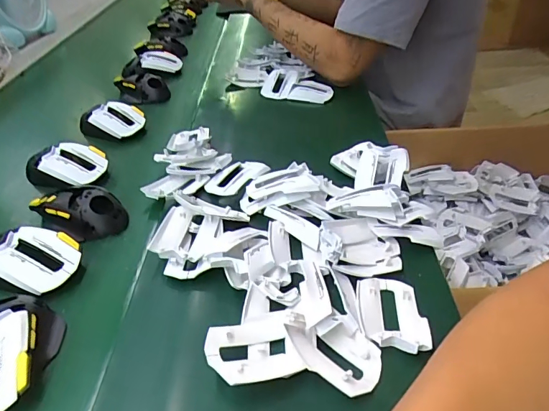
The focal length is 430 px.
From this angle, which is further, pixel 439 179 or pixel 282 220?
pixel 439 179

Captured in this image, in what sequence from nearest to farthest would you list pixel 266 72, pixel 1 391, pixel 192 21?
pixel 1 391 → pixel 266 72 → pixel 192 21

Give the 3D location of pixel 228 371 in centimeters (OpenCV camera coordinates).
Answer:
(-3.4, 12.1, 31.2)

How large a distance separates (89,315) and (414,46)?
66.3cm

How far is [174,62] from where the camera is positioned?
848mm

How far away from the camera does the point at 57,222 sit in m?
0.479

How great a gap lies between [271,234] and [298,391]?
0.173m

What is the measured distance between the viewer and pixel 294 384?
316 mm

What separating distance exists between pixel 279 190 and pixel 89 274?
21.7 cm

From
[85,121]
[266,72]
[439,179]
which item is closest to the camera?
[85,121]

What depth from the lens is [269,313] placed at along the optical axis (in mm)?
364

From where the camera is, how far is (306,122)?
2.484 feet

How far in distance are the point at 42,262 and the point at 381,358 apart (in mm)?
324

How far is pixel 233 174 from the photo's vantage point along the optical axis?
545 mm

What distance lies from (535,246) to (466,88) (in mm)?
318

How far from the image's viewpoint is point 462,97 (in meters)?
0.824

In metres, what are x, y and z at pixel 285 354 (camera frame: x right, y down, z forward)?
(0.009, 0.120, 0.342)

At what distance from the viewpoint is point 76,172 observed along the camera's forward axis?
1.775 feet

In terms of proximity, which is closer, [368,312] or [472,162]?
[368,312]

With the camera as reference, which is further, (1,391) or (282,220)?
(282,220)

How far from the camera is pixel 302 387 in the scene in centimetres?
31.6

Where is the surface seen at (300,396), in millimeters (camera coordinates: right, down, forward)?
(19, 141, 313)

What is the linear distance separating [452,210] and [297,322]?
0.460 metres
